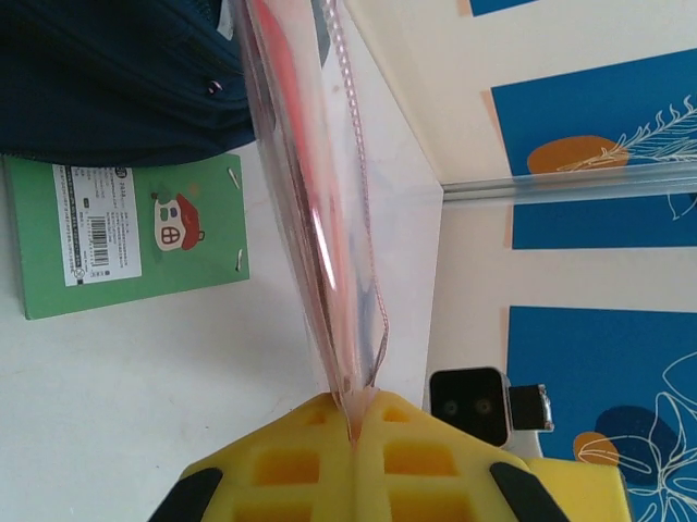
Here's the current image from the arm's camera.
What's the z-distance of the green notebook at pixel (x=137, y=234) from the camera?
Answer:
0.236 meters
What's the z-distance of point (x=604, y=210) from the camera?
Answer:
0.773 meters
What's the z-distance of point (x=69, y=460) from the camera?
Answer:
0.217 meters
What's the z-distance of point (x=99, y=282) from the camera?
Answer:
0.218 meters
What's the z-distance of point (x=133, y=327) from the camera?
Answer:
0.251 meters
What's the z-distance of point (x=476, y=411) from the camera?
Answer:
0.231 meters
